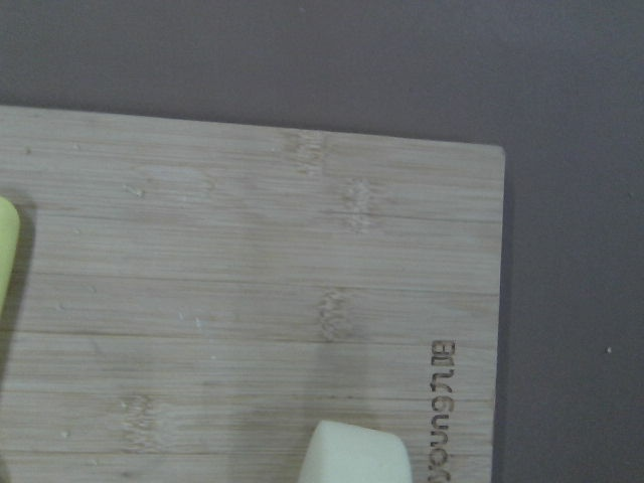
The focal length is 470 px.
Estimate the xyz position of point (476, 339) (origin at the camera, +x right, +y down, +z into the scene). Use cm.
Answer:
(6.6, 4.1, 20.2)

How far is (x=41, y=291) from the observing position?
17.8 centimetres

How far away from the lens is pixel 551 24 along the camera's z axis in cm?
22.0

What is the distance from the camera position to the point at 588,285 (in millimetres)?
218

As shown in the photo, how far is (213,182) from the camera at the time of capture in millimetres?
190

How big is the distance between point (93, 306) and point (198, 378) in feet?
0.163

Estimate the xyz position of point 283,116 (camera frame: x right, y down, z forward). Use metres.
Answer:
(-0.017, -0.055, 0.203)

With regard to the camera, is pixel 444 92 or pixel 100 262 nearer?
pixel 100 262

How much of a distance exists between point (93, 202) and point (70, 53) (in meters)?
0.065

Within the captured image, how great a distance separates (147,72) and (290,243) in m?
0.093

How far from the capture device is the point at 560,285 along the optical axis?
216mm

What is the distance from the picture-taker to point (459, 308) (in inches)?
7.94

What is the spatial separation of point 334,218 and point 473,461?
119 mm

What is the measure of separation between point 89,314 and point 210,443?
6.9 cm

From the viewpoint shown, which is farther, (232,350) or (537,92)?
(537,92)

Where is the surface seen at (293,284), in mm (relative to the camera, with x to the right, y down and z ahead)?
(-12, 16, 193)

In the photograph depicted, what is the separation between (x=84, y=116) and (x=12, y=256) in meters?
0.060

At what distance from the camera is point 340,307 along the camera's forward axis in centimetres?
19.5

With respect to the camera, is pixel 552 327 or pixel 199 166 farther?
pixel 552 327

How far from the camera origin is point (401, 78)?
0.209 m

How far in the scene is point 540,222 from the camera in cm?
21.6
